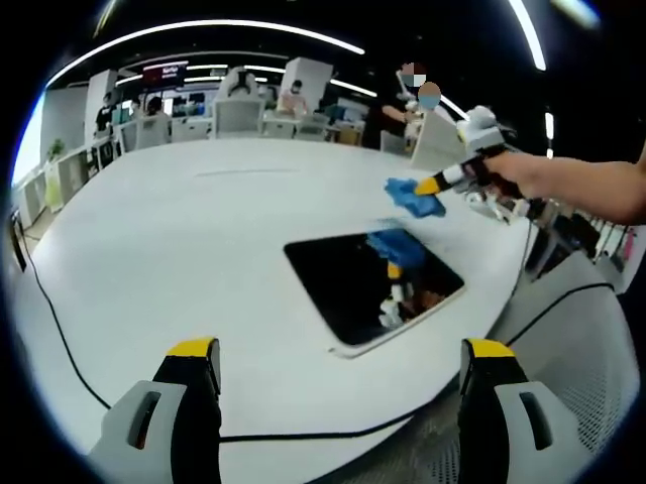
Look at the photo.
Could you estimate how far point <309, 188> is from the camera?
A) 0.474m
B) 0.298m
A)
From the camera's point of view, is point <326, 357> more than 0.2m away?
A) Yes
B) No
B)
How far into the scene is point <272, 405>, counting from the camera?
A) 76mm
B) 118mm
B)
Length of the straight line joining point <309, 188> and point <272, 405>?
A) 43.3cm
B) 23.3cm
A)
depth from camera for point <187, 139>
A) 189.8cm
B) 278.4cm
A)
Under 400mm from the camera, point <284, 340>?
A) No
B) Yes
B)
